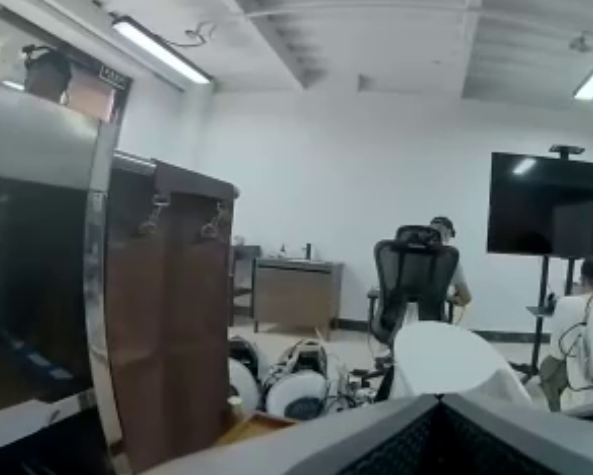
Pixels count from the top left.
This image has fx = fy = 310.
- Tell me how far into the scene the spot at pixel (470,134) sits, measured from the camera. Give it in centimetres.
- 281.3 cm
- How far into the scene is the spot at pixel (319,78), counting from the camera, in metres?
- 3.517 m
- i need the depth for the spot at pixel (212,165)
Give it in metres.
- 3.901 m
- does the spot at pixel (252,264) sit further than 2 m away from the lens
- Yep
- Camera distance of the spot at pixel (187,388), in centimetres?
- 54.4 cm
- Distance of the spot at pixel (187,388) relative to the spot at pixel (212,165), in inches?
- 143.0 in
